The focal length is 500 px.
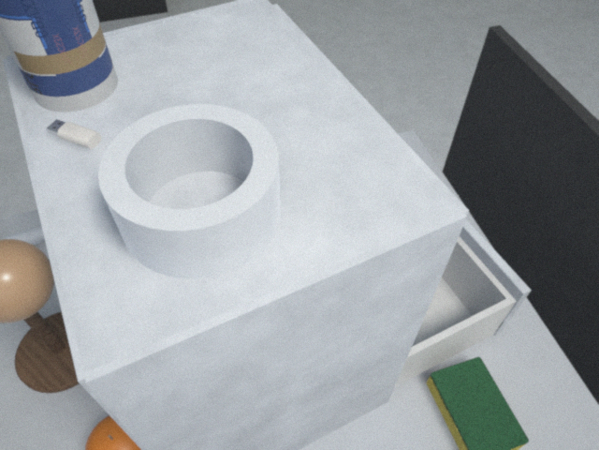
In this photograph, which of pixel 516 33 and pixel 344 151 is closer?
pixel 344 151

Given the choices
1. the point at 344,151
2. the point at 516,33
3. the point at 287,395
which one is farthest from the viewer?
the point at 516,33

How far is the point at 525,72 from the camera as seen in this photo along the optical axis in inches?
29.83

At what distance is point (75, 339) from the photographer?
0.277m

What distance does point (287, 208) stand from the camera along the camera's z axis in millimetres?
336

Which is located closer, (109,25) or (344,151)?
(344,151)

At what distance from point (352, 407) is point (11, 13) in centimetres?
48.3

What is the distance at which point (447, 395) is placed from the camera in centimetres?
59.1

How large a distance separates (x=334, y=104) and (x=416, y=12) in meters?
2.570

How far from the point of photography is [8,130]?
2.074 meters

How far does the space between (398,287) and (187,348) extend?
161 millimetres

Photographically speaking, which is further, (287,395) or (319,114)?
(287,395)

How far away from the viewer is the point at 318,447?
0.585 metres

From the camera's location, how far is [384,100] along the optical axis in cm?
220.7

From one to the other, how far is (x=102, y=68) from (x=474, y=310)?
1.773 feet

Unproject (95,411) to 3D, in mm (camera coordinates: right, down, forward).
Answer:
(-250, 228, 610)

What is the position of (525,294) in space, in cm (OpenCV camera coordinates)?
(26.8, 8.3, 58.7)

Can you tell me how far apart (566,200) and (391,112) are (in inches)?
58.64

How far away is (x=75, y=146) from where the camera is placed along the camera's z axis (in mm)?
373

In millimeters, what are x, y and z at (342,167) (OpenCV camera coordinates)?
(31, -42, 361)

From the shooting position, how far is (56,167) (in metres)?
0.360

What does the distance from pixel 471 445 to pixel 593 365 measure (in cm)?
33.1

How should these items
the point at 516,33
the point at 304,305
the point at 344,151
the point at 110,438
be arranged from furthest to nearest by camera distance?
the point at 516,33 → the point at 110,438 → the point at 344,151 → the point at 304,305
